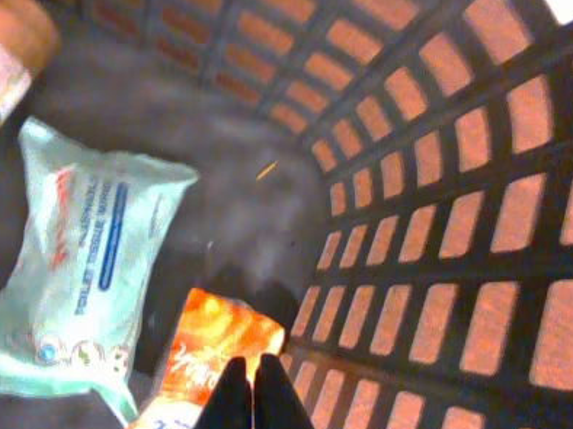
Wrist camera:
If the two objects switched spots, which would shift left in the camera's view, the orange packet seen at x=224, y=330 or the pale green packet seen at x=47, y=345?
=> the orange packet
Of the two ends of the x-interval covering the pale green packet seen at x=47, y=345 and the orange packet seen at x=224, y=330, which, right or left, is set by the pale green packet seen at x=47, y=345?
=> left
